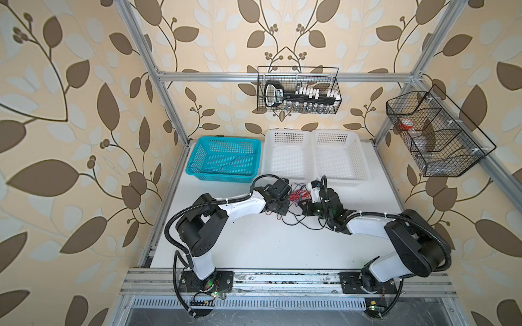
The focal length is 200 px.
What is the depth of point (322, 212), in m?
0.768
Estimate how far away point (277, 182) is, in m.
0.725
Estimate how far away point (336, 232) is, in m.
0.678
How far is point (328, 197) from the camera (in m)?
0.704
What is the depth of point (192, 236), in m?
0.473
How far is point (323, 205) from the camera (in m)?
0.724
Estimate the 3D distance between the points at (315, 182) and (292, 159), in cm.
32.1
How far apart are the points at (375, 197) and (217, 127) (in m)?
0.931
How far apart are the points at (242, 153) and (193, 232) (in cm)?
70.2
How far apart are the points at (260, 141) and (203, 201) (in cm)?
62.3
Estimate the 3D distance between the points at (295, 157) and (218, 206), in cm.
71.3
